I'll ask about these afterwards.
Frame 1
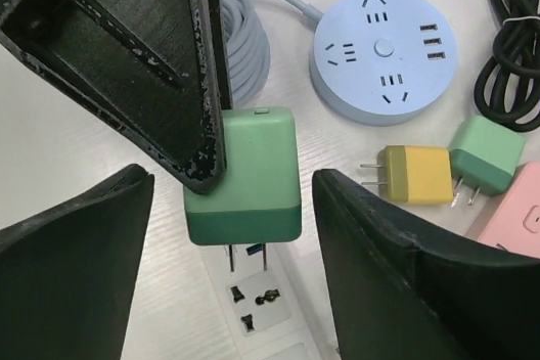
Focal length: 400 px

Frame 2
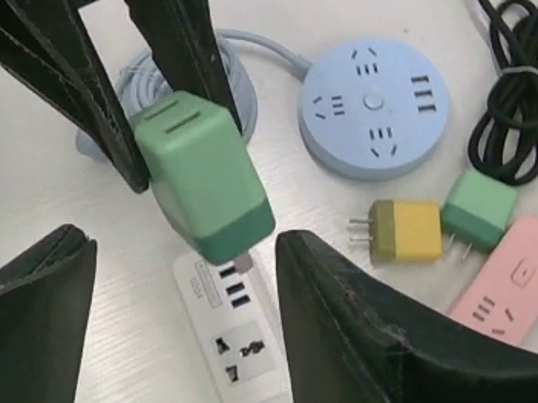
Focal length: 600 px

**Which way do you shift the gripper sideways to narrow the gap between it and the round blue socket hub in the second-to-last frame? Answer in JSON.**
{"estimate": "right"}

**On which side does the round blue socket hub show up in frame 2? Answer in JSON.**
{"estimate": "right"}

